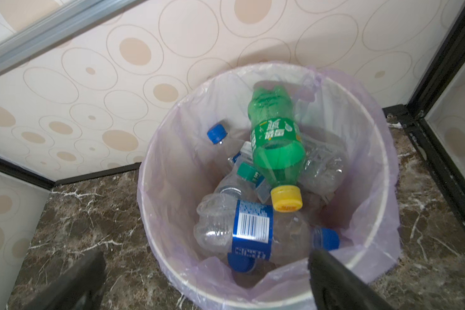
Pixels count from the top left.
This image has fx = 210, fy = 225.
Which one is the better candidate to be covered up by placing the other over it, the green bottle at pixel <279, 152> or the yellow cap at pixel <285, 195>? the yellow cap
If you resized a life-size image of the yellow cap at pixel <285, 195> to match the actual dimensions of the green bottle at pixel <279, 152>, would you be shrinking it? no
